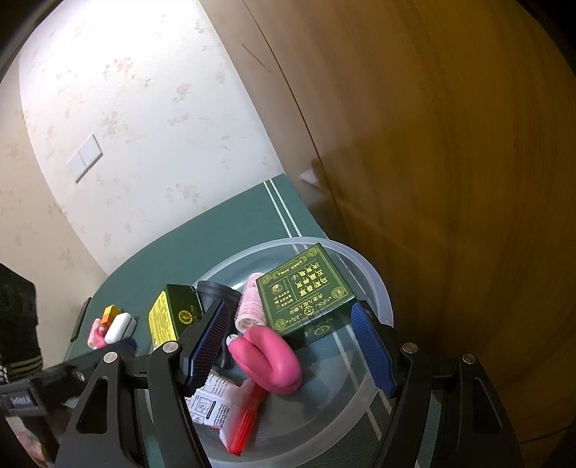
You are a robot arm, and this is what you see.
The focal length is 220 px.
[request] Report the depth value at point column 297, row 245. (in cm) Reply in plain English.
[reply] In camera coordinates, point column 297, row 245 has a depth of 24.1 centimetres.
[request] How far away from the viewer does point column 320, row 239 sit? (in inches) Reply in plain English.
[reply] The range from the camera to point column 320, row 239 is 8.6 inches.
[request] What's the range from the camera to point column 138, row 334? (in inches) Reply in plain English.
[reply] Looking through the camera, point column 138, row 334 is about 10.6 inches away.
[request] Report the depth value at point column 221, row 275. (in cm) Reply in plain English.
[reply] Point column 221, row 275 sits 24.7 centimetres from the camera.
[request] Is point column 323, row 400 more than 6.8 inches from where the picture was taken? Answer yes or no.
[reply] no
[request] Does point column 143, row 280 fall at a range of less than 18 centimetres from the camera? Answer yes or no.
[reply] no
